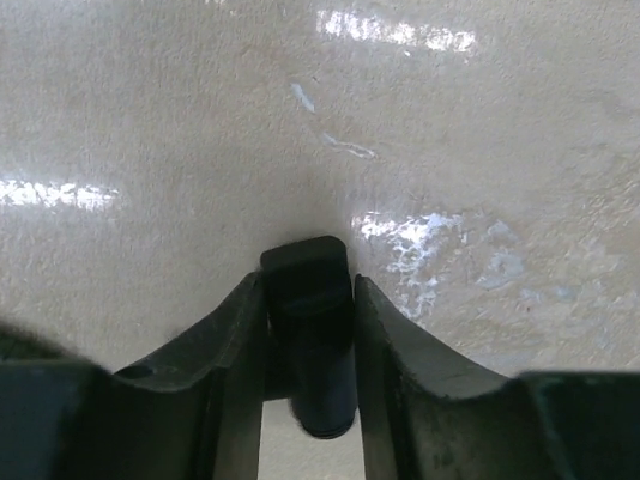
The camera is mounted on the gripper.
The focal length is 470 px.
closest between the point at x=247, y=342 and the point at x=513, y=224: point at x=247, y=342
farther from camera (the point at x=382, y=47 vs the point at x=309, y=412): point at x=309, y=412
the point at x=598, y=144 depth estimate (inches): 5.8
camera depth of the point at x=348, y=461 (inches): 7.3
